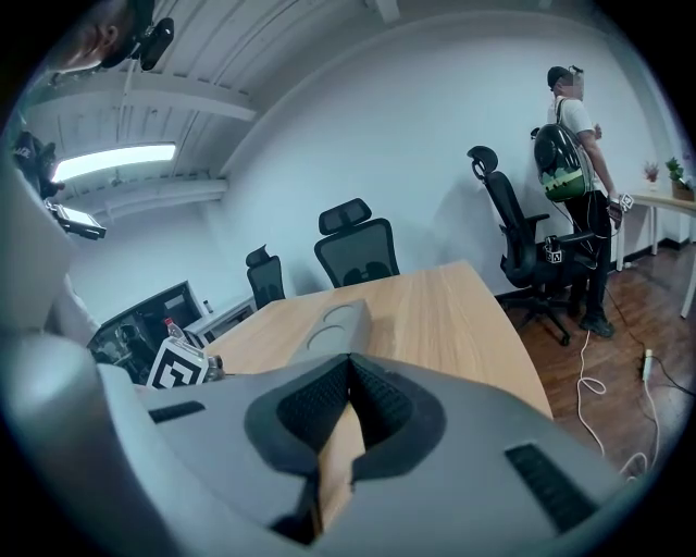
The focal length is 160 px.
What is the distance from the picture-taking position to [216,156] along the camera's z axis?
168.7cm

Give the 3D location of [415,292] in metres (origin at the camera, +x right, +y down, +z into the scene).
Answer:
(0.207, 0.050, 0.484)

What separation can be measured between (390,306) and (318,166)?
1.511 meters

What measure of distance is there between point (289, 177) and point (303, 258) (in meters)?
0.895

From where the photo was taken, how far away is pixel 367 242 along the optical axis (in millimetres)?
1048

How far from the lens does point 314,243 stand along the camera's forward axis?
5.590 feet

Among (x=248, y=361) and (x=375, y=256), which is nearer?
(x=248, y=361)

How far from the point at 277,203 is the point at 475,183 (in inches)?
75.58

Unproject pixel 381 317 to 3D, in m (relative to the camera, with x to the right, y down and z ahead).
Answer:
(0.088, 0.112, 0.432)

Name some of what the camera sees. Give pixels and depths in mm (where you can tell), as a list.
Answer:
- person (581,116)
- box (335,323): 346 mm

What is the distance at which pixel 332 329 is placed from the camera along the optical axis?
1.092 feet

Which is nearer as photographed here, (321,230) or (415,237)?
(321,230)

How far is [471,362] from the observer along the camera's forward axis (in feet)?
0.644

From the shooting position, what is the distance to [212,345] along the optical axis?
0.679m

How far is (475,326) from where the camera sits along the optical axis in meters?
0.255

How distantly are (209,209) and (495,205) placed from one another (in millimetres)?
3470

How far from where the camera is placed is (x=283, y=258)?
195.1cm

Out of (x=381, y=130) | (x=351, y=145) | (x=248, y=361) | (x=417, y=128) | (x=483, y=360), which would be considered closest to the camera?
(x=483, y=360)
